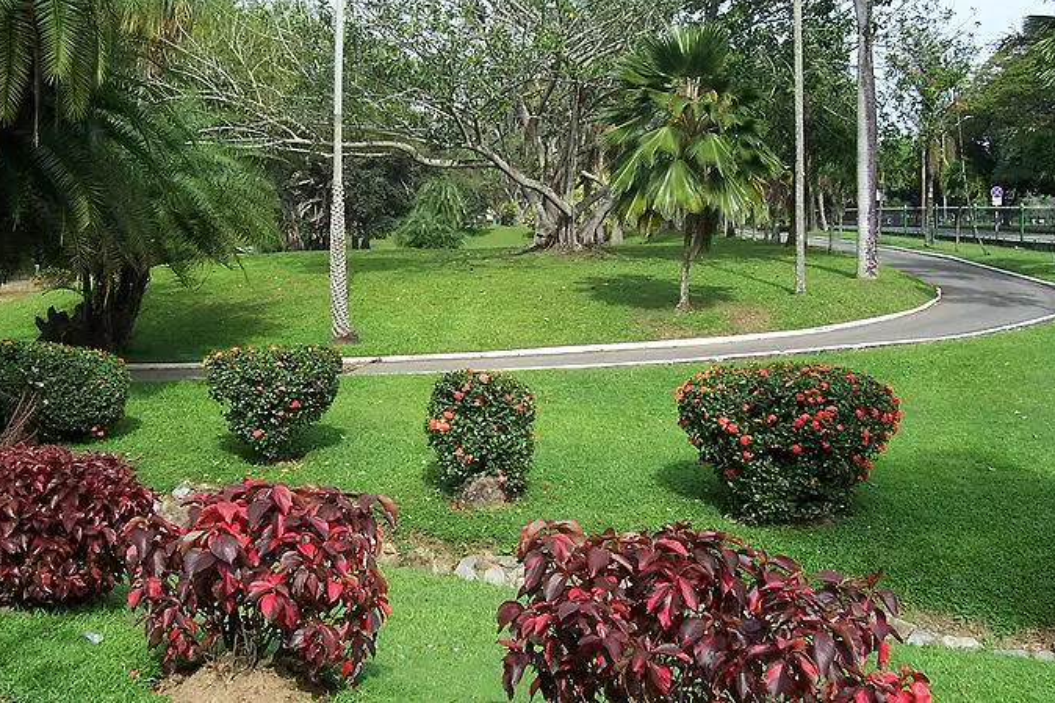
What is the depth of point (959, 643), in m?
5.953
